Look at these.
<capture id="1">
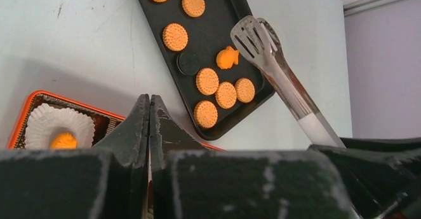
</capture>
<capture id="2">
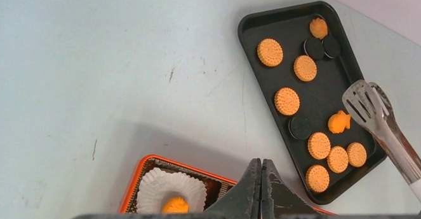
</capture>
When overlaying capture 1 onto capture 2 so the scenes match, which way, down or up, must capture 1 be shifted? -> down
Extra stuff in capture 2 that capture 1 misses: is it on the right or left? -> left
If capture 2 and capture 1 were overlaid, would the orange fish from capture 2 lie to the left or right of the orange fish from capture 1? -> right
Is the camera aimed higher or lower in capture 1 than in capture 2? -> lower
